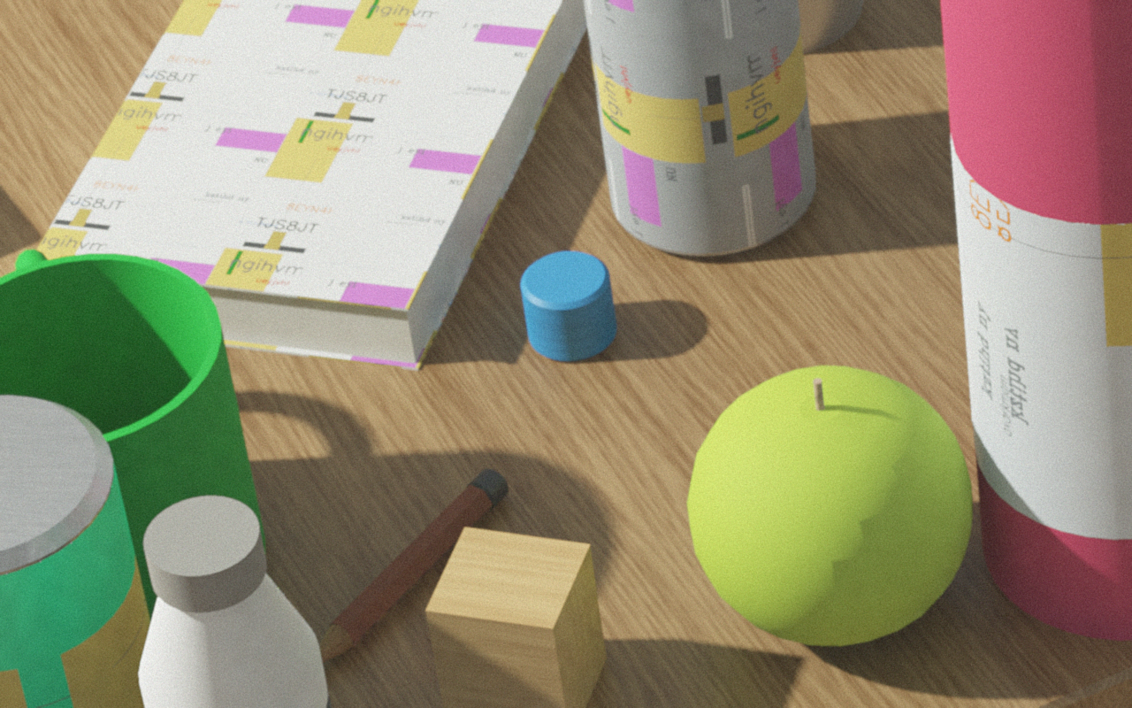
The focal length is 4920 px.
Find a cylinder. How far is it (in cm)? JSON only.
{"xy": [569, 306], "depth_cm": 151.6}
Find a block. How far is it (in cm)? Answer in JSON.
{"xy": [516, 623], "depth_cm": 138.0}
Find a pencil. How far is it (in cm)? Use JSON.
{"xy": [413, 563], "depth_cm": 145.6}
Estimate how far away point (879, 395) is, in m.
1.394
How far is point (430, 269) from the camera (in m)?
1.541
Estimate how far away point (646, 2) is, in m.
1.494
